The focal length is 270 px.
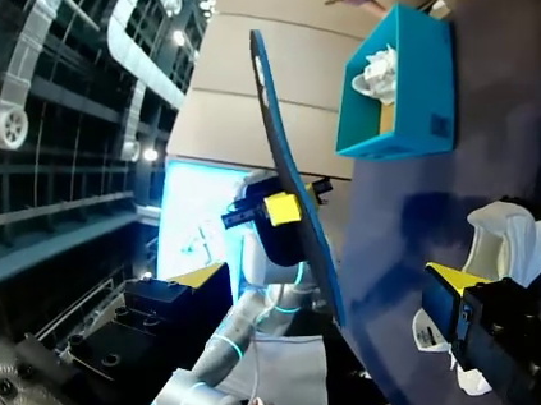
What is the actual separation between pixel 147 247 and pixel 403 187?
22.545 ft

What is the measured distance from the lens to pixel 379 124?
0.77 m

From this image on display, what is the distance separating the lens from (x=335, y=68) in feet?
7.24

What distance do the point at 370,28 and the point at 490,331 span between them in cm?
282.5

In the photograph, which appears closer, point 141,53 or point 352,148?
point 352,148

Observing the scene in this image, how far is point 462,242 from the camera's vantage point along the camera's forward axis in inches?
14.98

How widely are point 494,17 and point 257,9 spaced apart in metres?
2.40

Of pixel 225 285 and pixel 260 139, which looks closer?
pixel 225 285

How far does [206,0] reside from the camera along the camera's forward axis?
16.461 feet

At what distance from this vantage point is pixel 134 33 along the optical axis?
14.251 ft

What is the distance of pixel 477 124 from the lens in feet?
1.15

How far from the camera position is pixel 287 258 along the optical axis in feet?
1.09

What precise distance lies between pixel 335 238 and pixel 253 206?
2.04m

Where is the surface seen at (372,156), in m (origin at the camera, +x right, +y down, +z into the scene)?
(0.276, -0.123, 0.684)

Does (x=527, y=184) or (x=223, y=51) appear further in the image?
(x=223, y=51)

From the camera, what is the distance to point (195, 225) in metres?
1.93

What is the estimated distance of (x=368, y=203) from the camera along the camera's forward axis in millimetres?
819

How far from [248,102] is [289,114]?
372 mm

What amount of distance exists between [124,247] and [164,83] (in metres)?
4.07

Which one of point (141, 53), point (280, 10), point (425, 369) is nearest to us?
point (425, 369)

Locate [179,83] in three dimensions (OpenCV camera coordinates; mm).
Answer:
(-2412, -2852, 6058)

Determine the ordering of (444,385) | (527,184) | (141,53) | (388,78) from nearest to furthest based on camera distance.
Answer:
(527,184)
(444,385)
(388,78)
(141,53)

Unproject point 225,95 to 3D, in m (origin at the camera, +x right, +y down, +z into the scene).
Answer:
(-0.420, -0.914, 2.205)
